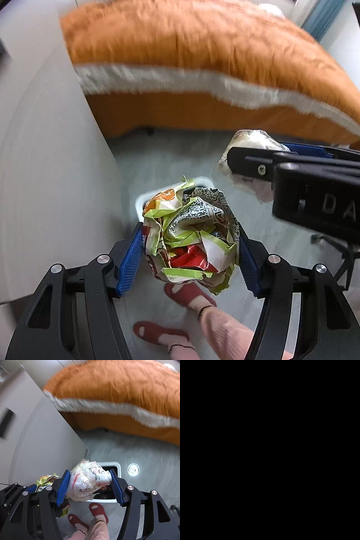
In the real scene, the grey floor located at <164, 163> and the crumpled green-and-red wrapper located at <191, 238> are separated by 71.2 cm, point to point.
The distance of pixel <114, 231> from pixel <295, 111> is about 82.6 cm.
Between the crumpled green-and-red wrapper located at <191, 238> and the grey floor located at <164, 163>, the object deeper in the scene is the grey floor.
The camera sees pixel <48, 259> at a depth of 14.1 cm.
From the viewpoint of this photo, pixel <114, 231> is 49.1 cm away.
The distance separating the orange cover located at <201, 50> and pixel <262, 264> is roughly 49.2 cm.
The orange cover located at <201, 50> is farther from the camera than pixel <54, 172> by 17.6 cm.
